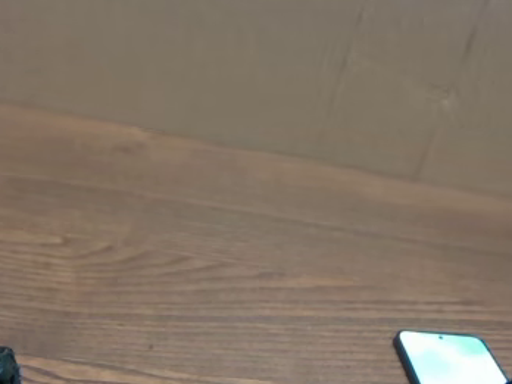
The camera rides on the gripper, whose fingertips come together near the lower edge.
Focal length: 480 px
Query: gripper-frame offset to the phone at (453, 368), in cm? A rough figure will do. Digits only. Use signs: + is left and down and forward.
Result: (-14, 18, 19)
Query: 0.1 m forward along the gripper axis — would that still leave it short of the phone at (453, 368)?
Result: Yep.
